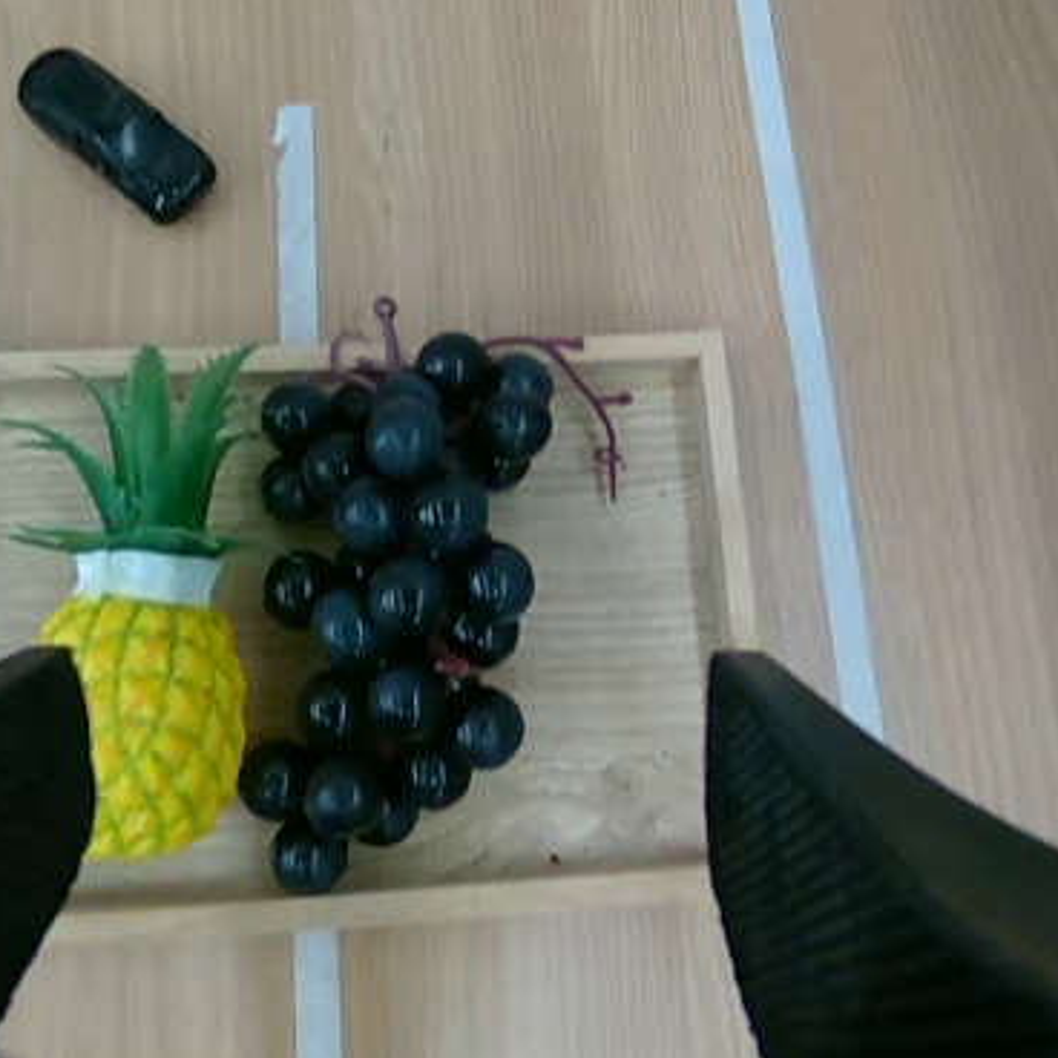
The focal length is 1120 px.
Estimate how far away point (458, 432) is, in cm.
31.3
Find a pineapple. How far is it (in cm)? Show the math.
Position in the image: (142, 625)
Edges: (126, 380), (126, 858)
Apparent size = 858 - 380 = 478 px
Physical size ≈ 11.5 cm
Distance = focal length × physical size / apparent size = 1120 × 11.5 / 478 = 26.9 cm
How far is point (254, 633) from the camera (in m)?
0.32
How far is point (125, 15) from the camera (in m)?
0.38
